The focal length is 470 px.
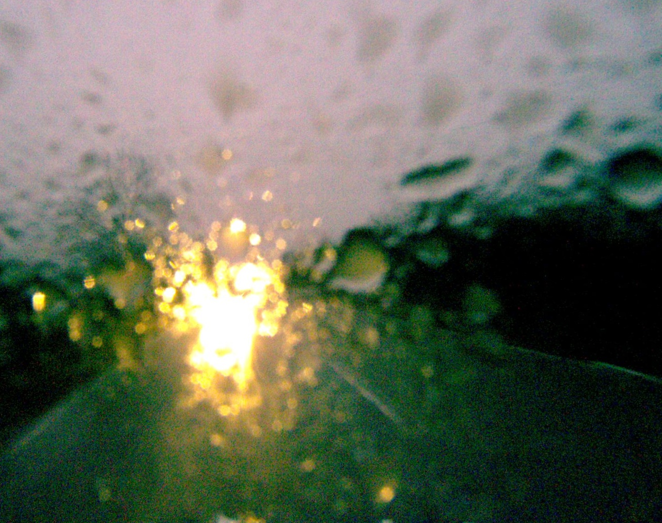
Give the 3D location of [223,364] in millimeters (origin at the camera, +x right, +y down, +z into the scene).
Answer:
(-2196, 2066, 9072)

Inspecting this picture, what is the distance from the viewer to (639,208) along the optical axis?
14.4 metres

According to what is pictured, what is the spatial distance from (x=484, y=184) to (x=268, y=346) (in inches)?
689

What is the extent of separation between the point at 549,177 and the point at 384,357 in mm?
11758

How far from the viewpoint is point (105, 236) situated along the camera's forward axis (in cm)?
3236

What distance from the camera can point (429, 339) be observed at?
41.6 feet

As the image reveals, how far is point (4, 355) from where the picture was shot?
955 cm

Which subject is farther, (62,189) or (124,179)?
(124,179)

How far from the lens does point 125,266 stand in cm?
3563

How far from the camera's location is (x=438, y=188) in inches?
1106

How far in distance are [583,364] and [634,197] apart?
7.11 metres

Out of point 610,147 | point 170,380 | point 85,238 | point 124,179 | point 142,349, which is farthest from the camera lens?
point 124,179

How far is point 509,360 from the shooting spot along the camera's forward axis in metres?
9.70

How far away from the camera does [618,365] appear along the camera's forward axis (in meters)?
8.93

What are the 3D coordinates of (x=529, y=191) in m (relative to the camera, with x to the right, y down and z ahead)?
(6.87, -2.48, 19.39)

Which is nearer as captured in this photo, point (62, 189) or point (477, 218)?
point (477, 218)

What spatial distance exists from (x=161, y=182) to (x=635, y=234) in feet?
109

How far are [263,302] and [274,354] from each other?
22.6 meters

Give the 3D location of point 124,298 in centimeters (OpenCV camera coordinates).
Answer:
(-1087, 192, 2282)

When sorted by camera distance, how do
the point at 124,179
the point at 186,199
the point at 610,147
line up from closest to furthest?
the point at 610,147 → the point at 124,179 → the point at 186,199

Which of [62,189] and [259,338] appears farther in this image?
[62,189]

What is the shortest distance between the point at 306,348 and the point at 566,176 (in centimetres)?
1164

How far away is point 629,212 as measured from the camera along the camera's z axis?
13080 millimetres
